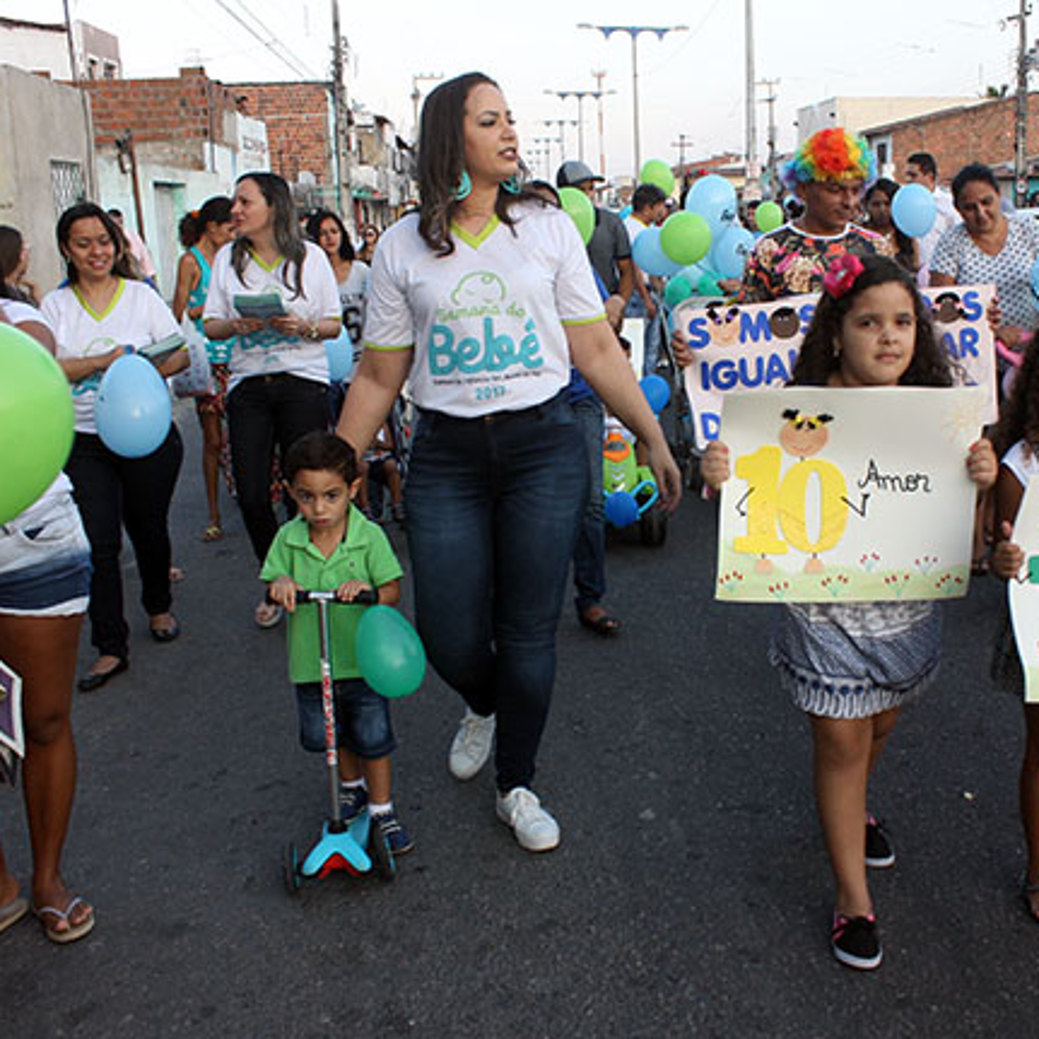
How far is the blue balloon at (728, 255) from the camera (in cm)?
803.1
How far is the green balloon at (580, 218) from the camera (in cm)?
645.3
